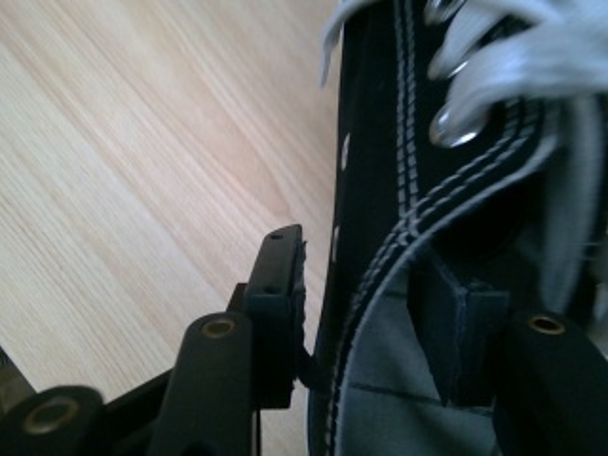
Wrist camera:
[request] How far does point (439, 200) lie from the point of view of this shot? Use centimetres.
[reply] 5.2 cm
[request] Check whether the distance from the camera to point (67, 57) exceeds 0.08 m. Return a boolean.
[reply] True
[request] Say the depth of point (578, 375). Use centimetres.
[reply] 5.5 cm
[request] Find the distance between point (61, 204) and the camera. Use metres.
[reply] 0.166 m
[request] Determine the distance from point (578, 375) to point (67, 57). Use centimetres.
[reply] 19.4 cm
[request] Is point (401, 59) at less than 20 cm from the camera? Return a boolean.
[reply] True
